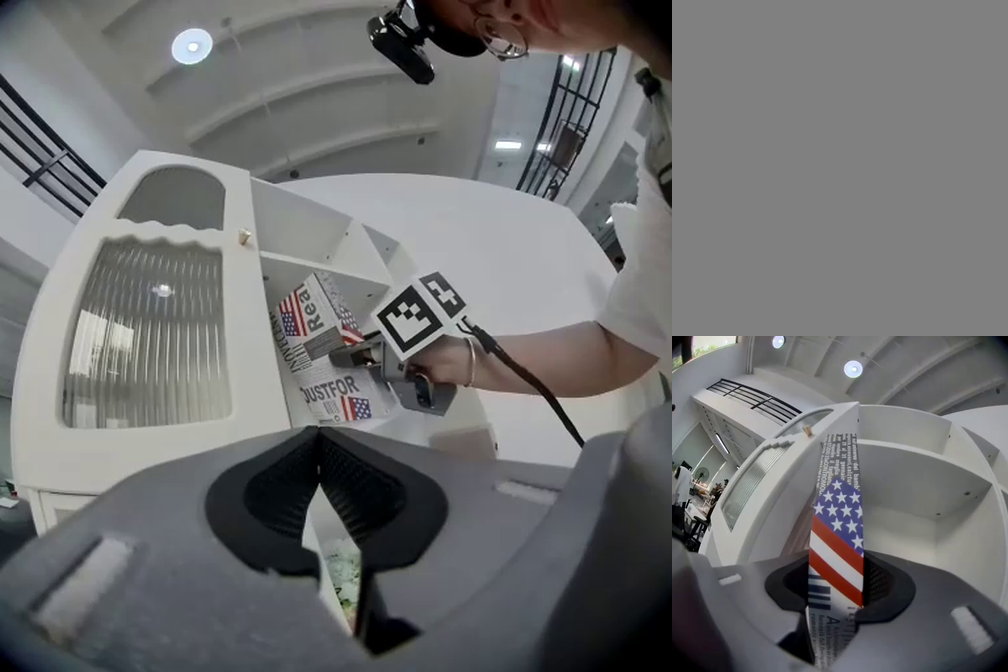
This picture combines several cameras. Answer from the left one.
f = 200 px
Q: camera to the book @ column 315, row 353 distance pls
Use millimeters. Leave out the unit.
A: 354
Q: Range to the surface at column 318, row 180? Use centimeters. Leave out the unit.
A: 153.5
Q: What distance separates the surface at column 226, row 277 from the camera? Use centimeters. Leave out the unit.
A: 24.3
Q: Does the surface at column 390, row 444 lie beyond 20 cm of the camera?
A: No.
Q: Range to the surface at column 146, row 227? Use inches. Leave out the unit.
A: 7.5
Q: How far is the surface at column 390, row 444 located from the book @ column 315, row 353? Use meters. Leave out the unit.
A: 0.274
